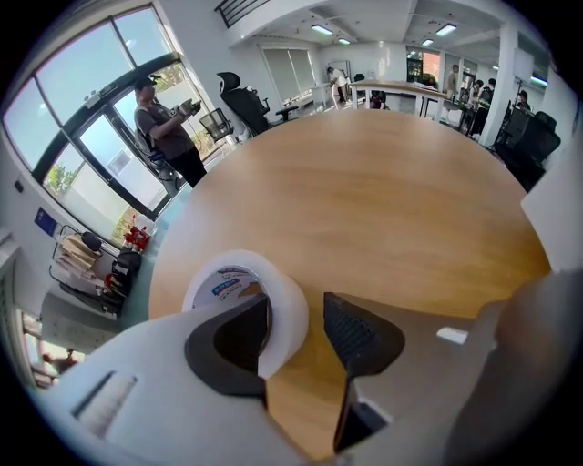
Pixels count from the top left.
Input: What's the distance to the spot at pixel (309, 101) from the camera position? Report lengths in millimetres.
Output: 3527 millimetres.
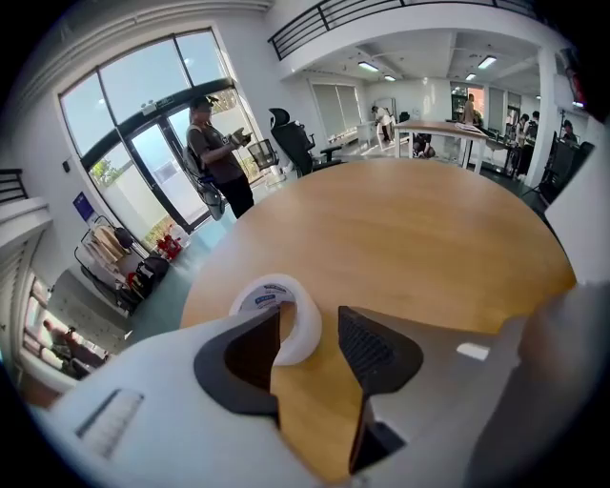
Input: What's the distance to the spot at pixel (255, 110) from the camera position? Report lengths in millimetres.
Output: 2265 millimetres.
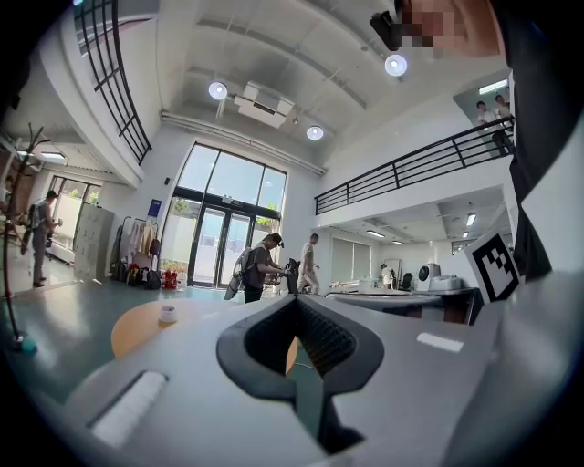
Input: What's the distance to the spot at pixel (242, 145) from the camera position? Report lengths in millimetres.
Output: 3644 millimetres.
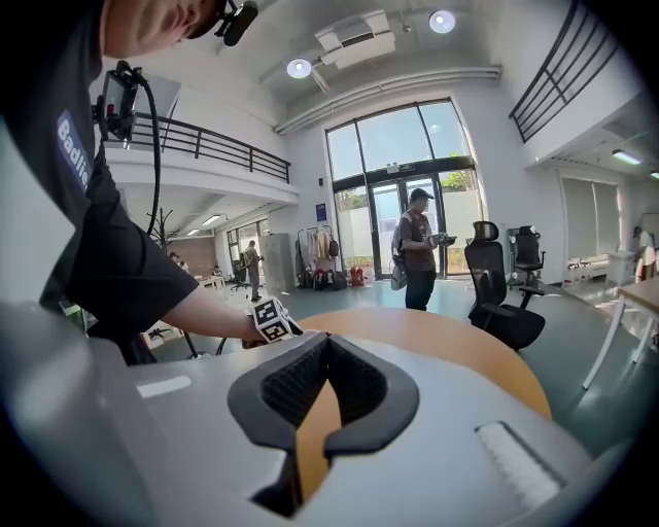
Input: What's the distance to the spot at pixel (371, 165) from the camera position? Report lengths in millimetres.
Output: 3132 millimetres.
